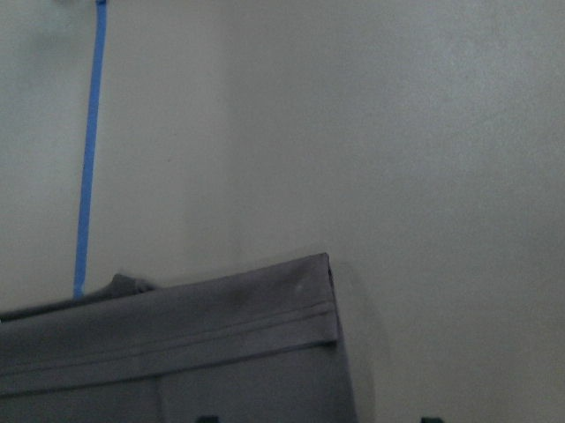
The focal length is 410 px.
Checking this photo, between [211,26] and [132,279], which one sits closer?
[132,279]

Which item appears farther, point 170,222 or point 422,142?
point 170,222

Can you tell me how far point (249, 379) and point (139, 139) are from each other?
0.646ft

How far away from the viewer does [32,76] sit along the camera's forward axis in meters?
0.37

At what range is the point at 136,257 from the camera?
0.30 metres

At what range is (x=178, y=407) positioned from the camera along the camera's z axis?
0.866 ft

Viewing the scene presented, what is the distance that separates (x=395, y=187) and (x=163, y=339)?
185mm

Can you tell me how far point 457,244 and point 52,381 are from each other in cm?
29.5

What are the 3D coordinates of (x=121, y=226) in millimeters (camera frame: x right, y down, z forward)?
(-122, 12, 308)

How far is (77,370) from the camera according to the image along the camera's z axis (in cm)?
29.2

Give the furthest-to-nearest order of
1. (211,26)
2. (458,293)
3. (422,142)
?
(211,26), (422,142), (458,293)

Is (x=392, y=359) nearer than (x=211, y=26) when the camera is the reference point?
Yes

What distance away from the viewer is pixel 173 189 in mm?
302

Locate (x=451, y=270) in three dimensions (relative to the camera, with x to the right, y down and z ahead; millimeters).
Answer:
(98, 35, 237)

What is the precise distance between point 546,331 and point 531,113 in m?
0.13

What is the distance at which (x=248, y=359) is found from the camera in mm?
257

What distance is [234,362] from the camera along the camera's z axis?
0.26 meters

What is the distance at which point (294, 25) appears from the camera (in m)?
0.30

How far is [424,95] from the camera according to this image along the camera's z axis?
264 millimetres

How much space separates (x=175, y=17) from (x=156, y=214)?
0.17 metres

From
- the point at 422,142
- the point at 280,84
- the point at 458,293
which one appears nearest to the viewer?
the point at 458,293

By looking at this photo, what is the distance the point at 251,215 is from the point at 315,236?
0.05 metres

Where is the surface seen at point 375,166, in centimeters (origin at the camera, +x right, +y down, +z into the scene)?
(5.9, -2.8, 26.3)
